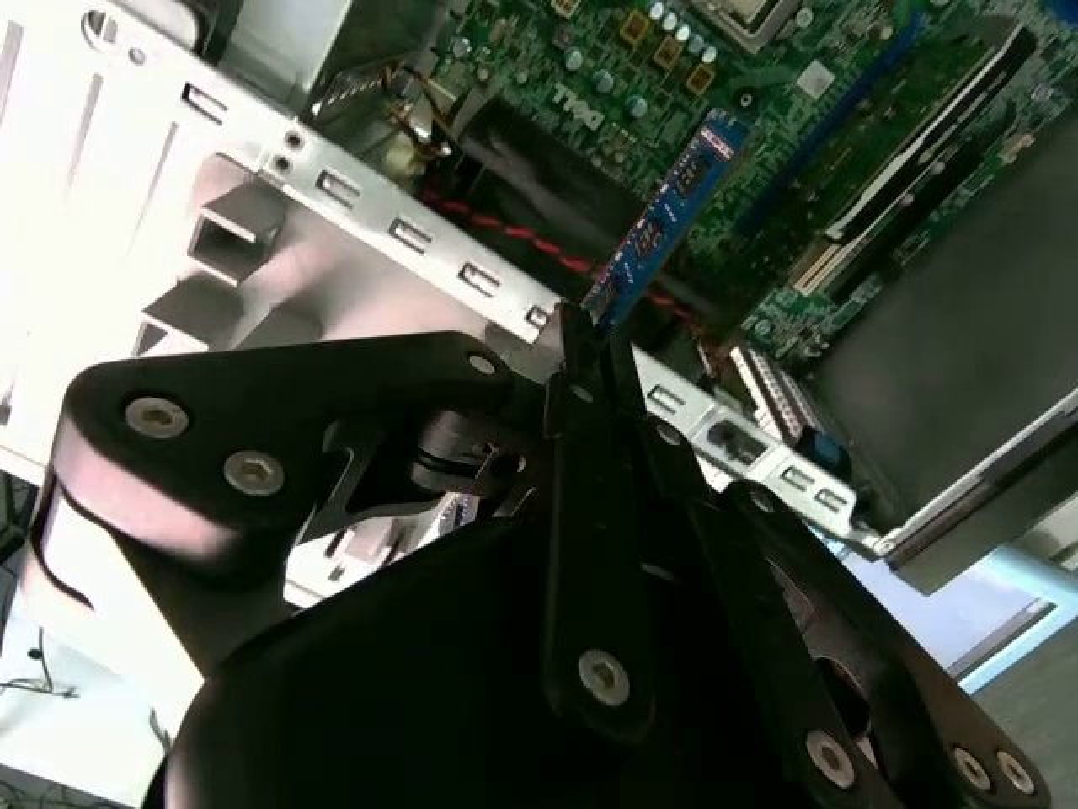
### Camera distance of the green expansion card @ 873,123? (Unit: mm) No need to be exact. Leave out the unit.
269

